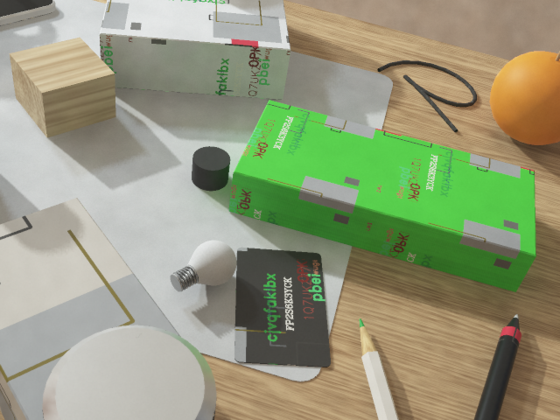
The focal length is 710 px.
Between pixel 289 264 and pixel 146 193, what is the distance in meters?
0.11

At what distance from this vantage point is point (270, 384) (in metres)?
0.38

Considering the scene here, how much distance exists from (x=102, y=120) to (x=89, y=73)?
3.9cm

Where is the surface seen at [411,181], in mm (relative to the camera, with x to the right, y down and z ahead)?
(87, -19, 465)

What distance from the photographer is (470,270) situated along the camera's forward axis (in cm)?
45.1

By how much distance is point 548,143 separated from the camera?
55.9cm

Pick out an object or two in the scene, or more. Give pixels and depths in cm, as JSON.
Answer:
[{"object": "block", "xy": [63, 86], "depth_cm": 48.4}, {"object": "box", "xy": [388, 195], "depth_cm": 45.1}, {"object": "cap", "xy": [210, 168], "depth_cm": 47.2}]

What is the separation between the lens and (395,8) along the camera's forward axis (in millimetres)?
899

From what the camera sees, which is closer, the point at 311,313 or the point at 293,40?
the point at 311,313

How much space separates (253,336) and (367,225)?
105 millimetres

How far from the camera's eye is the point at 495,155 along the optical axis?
561 millimetres

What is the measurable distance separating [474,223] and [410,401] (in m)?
0.12

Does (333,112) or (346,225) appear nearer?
(346,225)

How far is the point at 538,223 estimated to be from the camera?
1.665 ft

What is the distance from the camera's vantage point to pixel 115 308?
323 mm

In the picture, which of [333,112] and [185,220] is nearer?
[185,220]

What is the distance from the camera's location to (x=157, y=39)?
529 millimetres

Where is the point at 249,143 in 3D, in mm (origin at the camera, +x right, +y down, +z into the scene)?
(-20, -45, 471)
